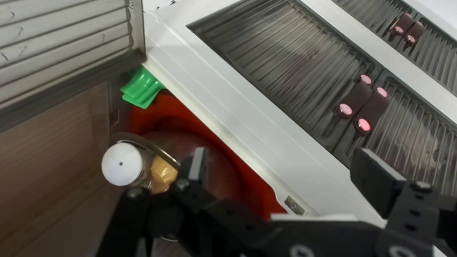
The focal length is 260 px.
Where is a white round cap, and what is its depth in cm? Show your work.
Pixel: (122, 160)
Endpoints: (106, 179), (137, 149)
Apparent size = √((137 - 106)² + (179 - 149)²) = 43 px
Physical size ≈ 4.5 cm
Distance from the camera = focal length · physical size / apparent size = 260 · 4.5 / 43 = 27.2 cm
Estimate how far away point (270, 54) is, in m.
0.305
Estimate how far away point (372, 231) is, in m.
0.091
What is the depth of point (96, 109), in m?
0.320
